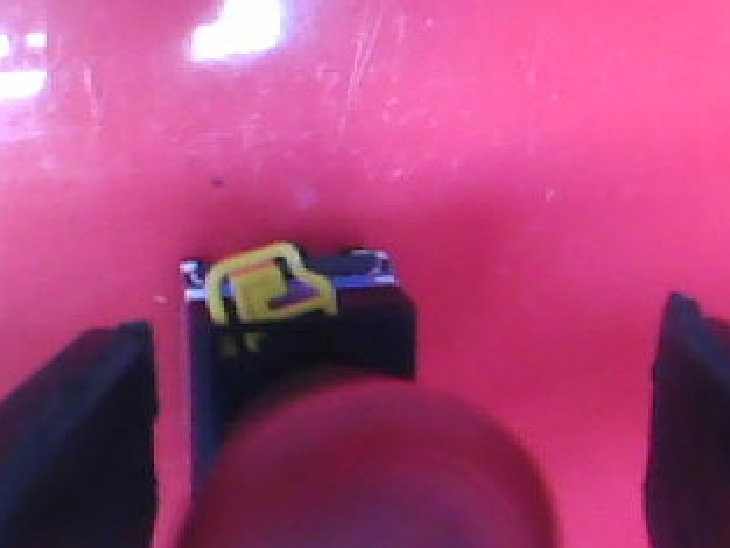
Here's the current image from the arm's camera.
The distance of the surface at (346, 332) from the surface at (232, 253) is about 41 millimetres.
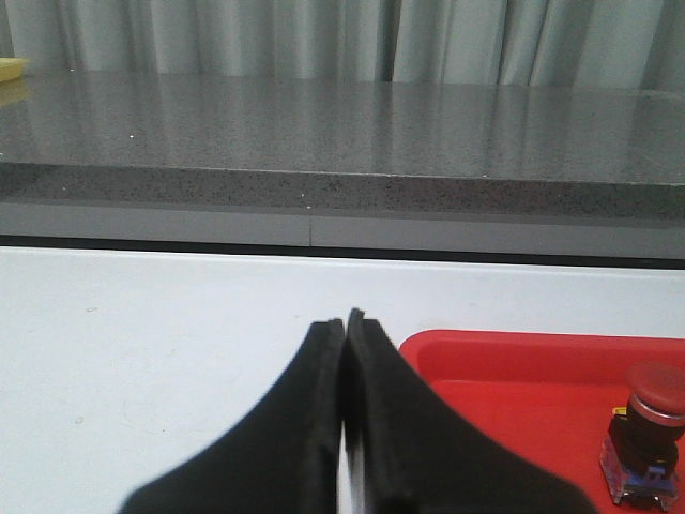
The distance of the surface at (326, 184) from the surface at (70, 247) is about 296 millimetres.
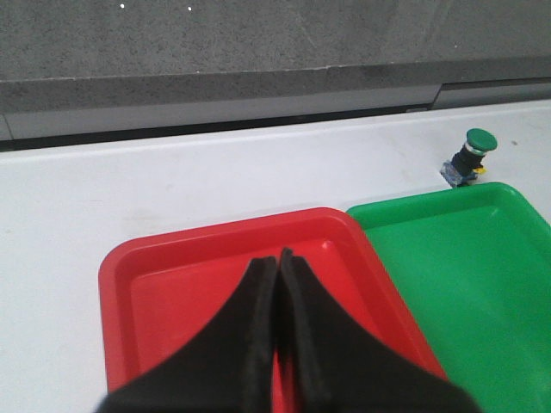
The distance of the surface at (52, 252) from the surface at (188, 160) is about 184 millimetres.
